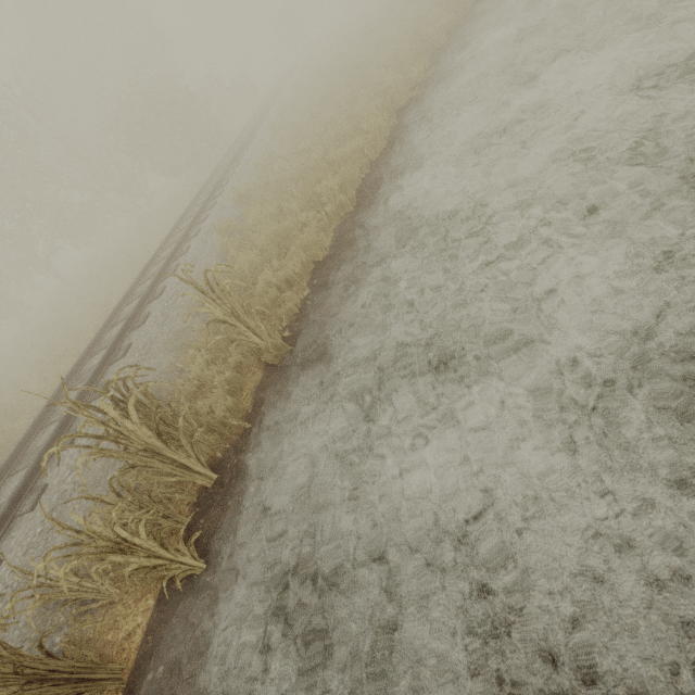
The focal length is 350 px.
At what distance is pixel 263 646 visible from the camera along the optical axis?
2.88 metres

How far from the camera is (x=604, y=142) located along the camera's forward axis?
173 inches

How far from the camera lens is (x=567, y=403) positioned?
9.14 ft

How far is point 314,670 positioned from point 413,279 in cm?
415

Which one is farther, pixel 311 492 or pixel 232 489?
pixel 232 489

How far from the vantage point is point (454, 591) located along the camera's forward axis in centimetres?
244

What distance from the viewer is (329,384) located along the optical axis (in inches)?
171

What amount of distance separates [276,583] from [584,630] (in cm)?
237

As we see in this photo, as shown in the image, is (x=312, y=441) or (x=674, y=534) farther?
(x=312, y=441)

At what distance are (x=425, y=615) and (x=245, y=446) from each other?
275 cm

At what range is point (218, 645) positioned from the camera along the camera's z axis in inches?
121

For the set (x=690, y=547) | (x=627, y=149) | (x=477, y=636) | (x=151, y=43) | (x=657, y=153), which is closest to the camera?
(x=690, y=547)

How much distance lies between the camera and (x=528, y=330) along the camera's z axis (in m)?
3.37

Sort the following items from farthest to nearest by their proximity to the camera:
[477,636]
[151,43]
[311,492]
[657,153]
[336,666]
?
[151,43]
[657,153]
[311,492]
[336,666]
[477,636]

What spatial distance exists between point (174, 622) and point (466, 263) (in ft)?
16.5

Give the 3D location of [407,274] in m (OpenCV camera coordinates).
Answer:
(0.85, -1.03, 4.90)

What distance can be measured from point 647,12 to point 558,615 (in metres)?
8.72

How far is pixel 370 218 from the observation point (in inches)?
253

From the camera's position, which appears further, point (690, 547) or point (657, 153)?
point (657, 153)

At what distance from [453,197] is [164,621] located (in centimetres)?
651

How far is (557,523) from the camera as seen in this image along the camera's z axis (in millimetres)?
2357

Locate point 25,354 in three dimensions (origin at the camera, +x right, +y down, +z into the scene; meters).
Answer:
(-16.32, 0.36, 17.61)

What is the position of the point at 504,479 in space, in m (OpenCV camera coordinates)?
(1.22, 1.02, 2.69)
